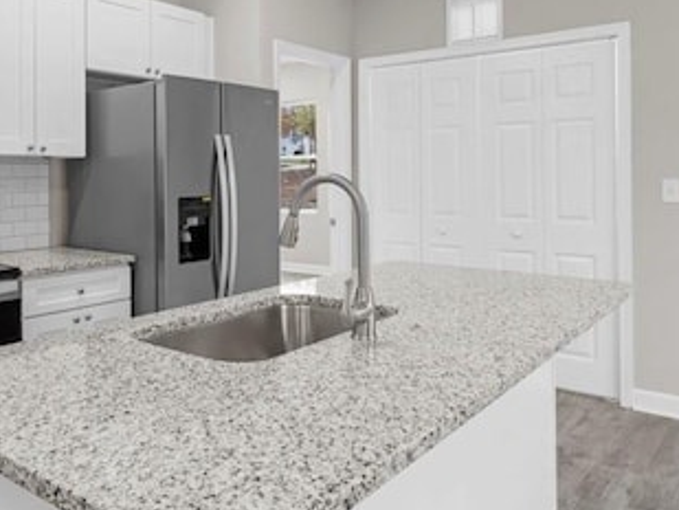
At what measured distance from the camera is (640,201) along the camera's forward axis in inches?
163

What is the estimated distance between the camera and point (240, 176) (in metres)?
3.51

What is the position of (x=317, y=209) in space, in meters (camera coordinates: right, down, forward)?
(-0.24, -0.46, 7.05)

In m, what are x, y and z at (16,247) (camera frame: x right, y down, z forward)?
(-1.60, -0.03, 3.26)

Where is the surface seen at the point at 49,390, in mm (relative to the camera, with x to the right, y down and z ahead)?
(-492, 231, 1147)

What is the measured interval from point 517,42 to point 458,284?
2.45m

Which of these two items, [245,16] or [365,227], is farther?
[245,16]

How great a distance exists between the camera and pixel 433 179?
471 cm

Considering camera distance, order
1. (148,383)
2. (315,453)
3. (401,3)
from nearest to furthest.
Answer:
1. (315,453)
2. (148,383)
3. (401,3)

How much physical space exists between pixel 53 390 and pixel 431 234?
3790 mm

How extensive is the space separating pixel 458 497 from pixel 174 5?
10.7ft

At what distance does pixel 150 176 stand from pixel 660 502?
2.45 meters

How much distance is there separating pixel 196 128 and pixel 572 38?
2.28 metres

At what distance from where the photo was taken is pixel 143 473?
2.80 feet

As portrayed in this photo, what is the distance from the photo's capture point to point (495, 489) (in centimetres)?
215

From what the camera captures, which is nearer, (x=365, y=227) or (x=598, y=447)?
(x=365, y=227)

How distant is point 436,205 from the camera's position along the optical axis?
473 cm

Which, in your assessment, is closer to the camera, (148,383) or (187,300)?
(148,383)

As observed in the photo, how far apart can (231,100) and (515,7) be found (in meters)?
1.94

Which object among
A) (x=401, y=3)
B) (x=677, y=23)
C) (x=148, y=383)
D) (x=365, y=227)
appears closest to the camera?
(x=148, y=383)

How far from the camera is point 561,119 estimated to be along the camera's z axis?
14.0ft

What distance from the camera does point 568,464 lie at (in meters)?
3.44

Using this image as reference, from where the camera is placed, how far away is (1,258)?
3042mm
